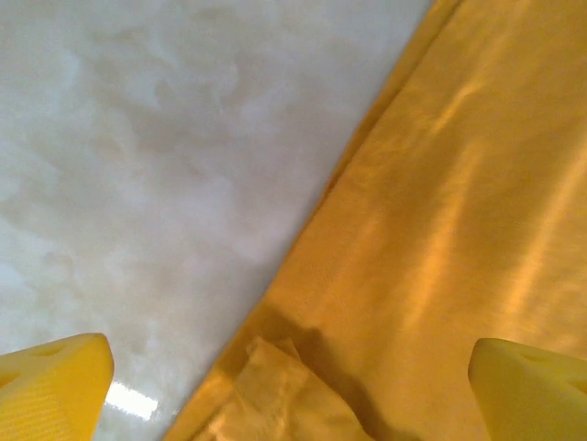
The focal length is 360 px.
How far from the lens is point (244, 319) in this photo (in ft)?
0.463

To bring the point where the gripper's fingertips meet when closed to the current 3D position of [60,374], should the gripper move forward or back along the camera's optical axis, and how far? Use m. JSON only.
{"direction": "back", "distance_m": 0.018}

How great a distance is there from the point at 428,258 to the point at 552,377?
0.248 feet

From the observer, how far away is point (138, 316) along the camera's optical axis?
139 mm

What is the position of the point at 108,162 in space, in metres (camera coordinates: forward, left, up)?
(0.135, 0.067, 0.023)

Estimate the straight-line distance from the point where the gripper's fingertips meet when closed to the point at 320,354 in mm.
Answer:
53

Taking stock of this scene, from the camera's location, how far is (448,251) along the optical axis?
0.144 m

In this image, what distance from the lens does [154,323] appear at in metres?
0.139

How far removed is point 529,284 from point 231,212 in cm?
12.5

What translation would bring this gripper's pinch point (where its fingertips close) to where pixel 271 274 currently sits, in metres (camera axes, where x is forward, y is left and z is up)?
(0.047, 0.007, 0.015)

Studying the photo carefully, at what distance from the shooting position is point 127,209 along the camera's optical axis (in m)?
0.136

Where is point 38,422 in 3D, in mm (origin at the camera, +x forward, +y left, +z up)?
(69, 48, -38)

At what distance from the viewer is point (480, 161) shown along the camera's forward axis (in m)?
0.142

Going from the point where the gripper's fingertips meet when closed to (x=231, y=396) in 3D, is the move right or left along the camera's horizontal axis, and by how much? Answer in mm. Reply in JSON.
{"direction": "left", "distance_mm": 22}

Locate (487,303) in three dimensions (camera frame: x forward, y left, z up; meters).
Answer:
(0.146, -0.081, -0.033)

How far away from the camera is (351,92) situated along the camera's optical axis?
5.46 inches

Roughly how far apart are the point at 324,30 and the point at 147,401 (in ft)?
0.523

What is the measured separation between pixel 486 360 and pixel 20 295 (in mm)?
158

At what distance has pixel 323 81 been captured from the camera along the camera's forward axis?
138 mm

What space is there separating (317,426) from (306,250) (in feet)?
0.223

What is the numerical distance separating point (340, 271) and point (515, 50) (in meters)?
0.110

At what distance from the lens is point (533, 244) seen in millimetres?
146
